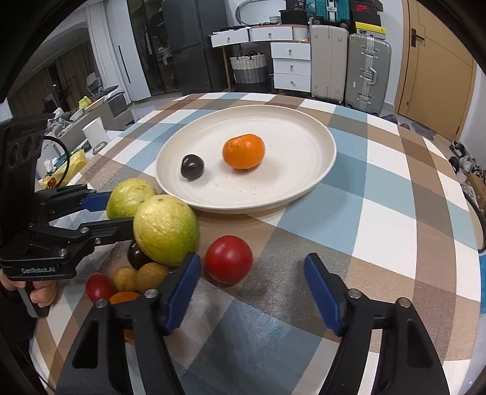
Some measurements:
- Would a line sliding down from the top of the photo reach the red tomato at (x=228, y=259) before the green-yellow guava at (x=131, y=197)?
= no
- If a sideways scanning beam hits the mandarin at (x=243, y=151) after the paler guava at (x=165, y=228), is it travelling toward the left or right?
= right
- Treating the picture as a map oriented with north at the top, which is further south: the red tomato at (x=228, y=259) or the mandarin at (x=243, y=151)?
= the red tomato
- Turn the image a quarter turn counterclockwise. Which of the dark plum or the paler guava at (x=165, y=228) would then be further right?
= the paler guava
